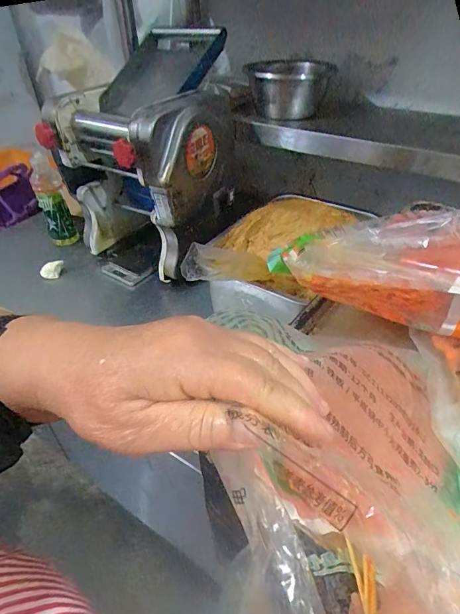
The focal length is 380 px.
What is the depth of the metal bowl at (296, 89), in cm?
87.3
